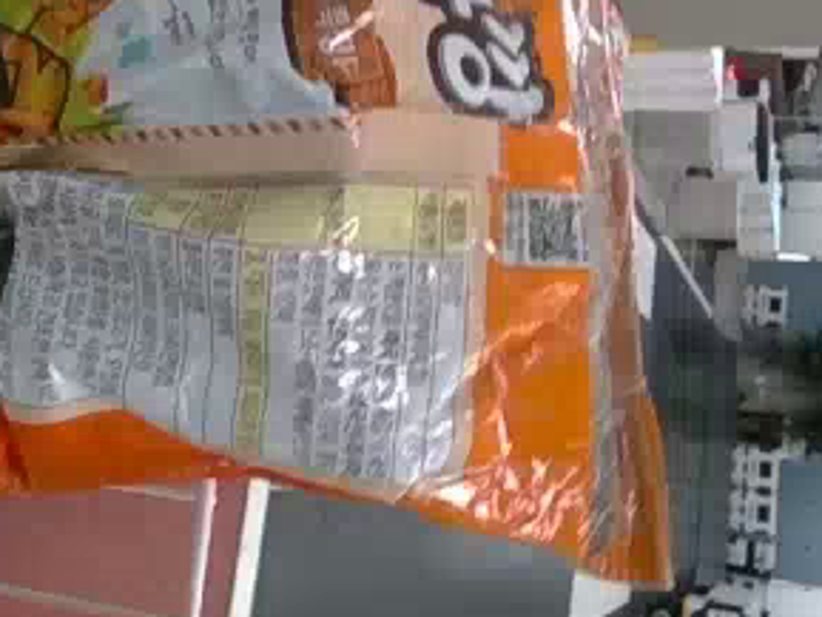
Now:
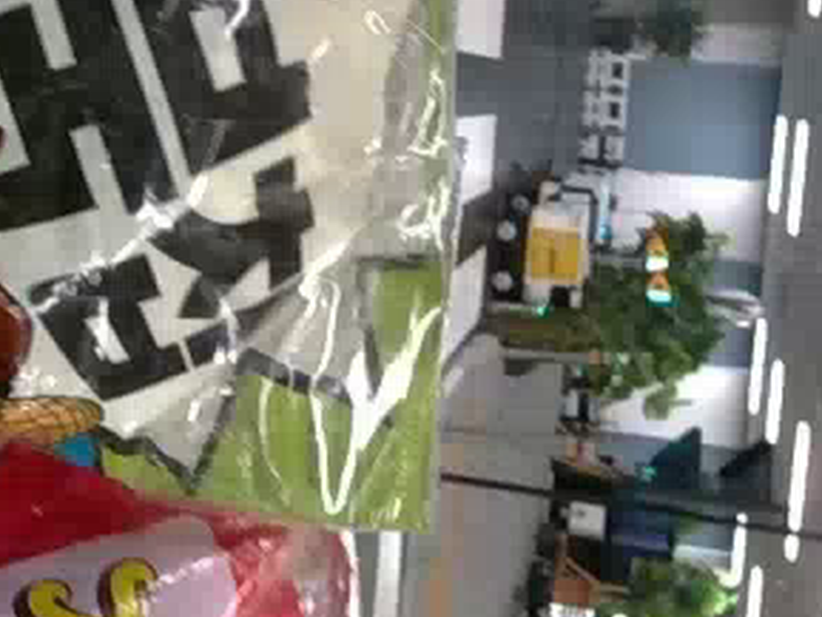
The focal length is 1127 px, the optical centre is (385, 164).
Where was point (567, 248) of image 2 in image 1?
out of view
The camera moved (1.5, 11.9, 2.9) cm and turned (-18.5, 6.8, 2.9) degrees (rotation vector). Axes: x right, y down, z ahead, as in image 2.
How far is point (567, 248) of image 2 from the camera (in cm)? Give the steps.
Match in image 1: out of view, so can't triangulate
Estimated depth ≈ 793.0 cm
